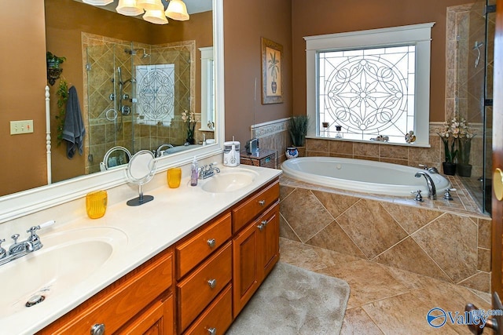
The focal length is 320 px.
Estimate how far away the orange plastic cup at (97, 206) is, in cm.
147.6
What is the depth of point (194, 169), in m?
2.09
